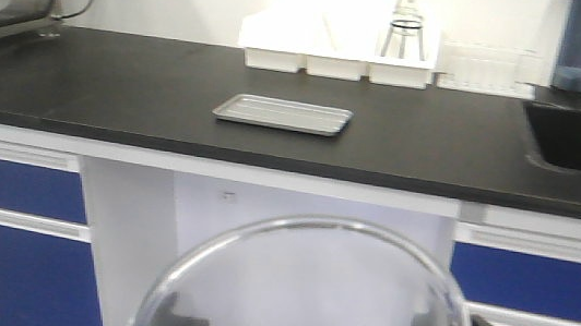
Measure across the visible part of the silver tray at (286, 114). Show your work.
Physical size ~ 24.3 cm
Edge pixels: (222, 104), (344, 124)
Size in pixels = sqrt((344 - 222)**2 + (124 - 104)**2) = 124 px
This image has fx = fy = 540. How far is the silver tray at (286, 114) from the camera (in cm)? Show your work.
Depth = focal length * physical size / size in pixels = 540 * 24.3 / 124 = 105.8 cm
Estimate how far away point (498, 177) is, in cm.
83.4
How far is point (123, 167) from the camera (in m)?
1.112
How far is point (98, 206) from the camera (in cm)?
104.8
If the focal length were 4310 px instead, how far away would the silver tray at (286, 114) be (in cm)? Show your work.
Depth = focal length * physical size / size in pixels = 4310 * 24.3 / 124 = 844.6 cm
